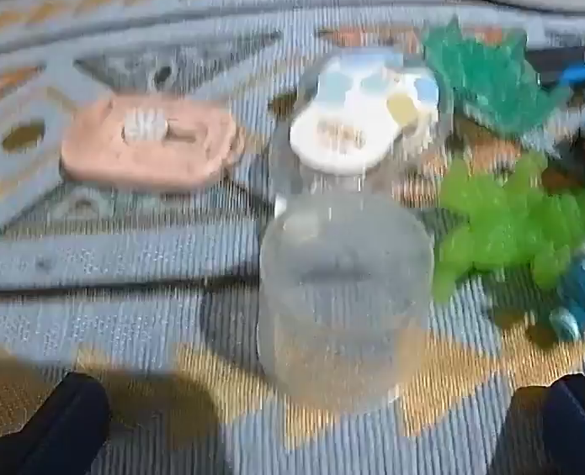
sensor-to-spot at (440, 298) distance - 13 cm
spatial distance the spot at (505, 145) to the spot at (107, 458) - 15 cm
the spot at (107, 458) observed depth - 11 cm
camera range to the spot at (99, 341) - 13 cm
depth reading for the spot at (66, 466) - 9 cm
